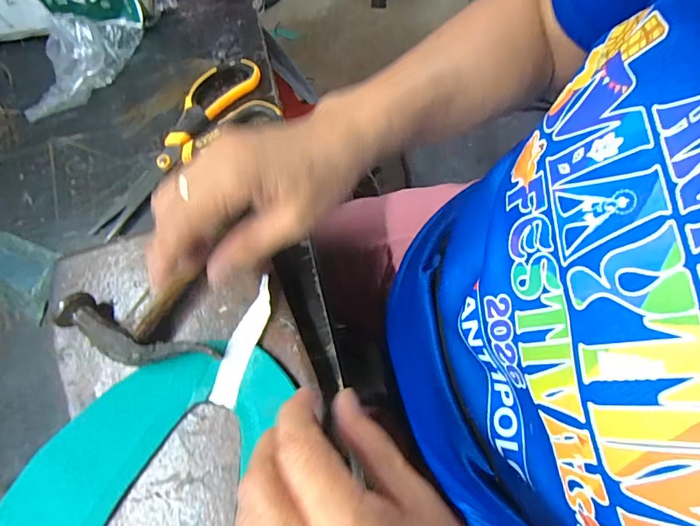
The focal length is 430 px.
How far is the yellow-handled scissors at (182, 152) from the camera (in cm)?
37.9
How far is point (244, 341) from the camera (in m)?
0.30
